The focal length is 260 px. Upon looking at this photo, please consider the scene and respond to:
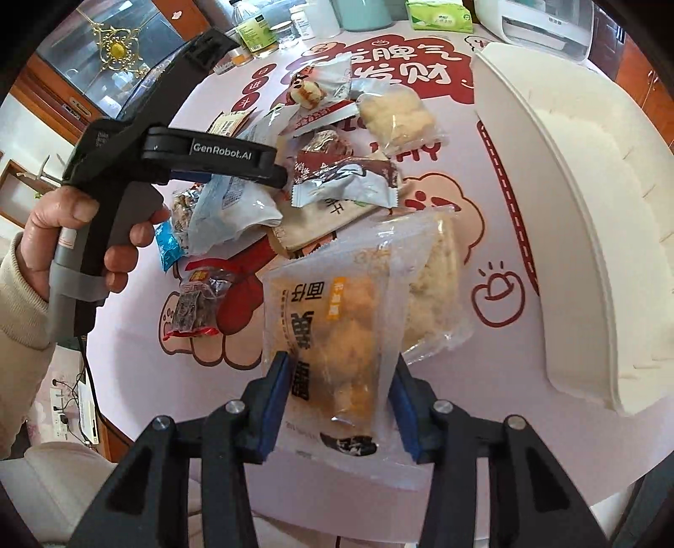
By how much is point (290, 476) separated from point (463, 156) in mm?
311

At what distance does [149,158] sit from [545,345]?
273 mm

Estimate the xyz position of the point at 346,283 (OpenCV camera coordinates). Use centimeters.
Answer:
(0.4, -0.3, 10.7)

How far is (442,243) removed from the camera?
0.485 feet

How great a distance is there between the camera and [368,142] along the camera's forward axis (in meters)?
0.226

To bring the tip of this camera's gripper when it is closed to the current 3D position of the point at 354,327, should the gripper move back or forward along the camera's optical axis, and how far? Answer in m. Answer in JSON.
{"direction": "back", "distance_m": 0.030}

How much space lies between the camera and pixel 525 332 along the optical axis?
0.145 meters

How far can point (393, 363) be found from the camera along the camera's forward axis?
0.312ft

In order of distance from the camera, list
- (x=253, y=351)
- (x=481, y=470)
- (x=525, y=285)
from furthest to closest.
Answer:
(x=253, y=351) > (x=525, y=285) > (x=481, y=470)

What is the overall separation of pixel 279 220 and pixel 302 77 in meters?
0.172

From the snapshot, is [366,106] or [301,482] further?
[366,106]

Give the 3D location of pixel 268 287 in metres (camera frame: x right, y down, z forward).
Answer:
(-0.037, -0.001, 0.133)

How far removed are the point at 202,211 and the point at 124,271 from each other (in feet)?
0.336

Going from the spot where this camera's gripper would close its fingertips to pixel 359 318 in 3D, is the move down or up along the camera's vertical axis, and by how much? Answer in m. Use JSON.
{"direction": "up", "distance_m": 0.025}

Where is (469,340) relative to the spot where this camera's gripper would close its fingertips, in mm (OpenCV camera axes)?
(88, -2, 27)

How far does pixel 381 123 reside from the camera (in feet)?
0.661

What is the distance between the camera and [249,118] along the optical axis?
0.305 meters

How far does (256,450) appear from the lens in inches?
2.40

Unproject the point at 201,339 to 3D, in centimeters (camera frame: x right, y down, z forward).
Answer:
(-12.9, 4.7, 21.6)

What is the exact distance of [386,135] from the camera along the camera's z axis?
200 millimetres

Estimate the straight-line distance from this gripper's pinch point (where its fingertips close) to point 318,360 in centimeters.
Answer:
3.0

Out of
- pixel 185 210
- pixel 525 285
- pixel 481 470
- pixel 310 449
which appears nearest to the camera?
pixel 310 449

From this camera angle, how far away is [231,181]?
0.193 m

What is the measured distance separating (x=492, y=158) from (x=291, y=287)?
0.216 m

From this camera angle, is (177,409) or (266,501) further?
(177,409)

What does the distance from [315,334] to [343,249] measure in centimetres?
4.5

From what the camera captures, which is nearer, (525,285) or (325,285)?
(325,285)
